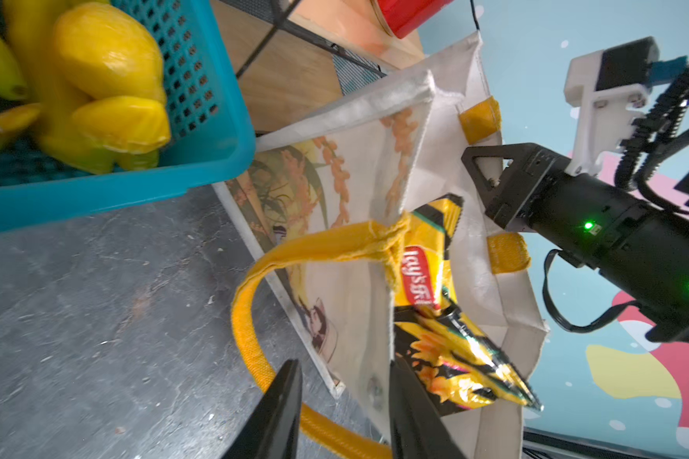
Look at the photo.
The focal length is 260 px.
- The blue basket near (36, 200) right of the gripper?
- nope
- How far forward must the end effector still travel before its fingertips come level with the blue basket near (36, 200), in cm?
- approximately 4.4 centimeters
